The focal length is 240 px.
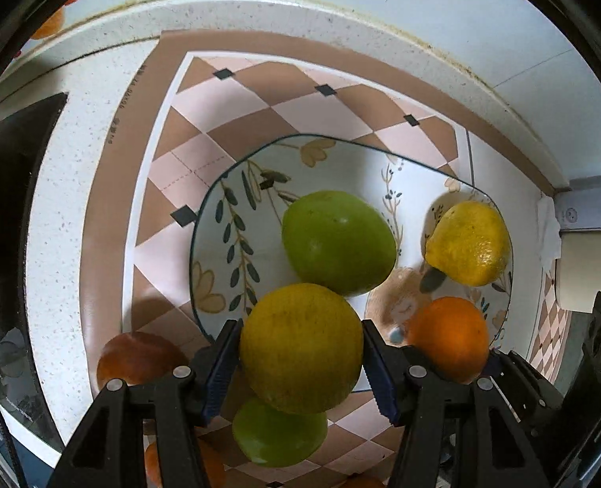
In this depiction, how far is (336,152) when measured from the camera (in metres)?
0.141

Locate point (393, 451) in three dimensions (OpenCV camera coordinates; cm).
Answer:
(10.0, 21.5, 17.0)

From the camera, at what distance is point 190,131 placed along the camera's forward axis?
5.72 inches

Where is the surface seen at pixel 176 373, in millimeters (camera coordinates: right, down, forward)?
(-43, 45, 68)

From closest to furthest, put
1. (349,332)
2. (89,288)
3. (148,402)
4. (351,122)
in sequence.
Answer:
(148,402)
(349,332)
(89,288)
(351,122)

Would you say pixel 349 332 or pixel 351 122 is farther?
pixel 351 122

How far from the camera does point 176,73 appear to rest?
0.143 meters

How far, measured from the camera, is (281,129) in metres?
0.159

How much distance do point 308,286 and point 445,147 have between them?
0.649 feet

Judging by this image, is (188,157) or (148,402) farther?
(188,157)

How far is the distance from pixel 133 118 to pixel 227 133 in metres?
0.082

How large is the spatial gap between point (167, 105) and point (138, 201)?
0.252ft

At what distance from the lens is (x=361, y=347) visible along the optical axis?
3.70 inches

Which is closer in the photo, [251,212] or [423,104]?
[251,212]

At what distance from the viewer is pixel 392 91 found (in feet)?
0.598

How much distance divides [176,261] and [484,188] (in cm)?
29.5

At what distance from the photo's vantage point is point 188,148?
5.70 inches

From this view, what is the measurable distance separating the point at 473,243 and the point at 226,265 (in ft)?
0.502

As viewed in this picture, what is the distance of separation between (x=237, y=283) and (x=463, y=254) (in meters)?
0.144

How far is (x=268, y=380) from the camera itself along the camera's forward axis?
0.086 m

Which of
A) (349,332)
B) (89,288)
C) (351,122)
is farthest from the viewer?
(351,122)

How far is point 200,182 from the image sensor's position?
146mm

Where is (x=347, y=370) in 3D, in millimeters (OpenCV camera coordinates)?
(19, 50, 86)
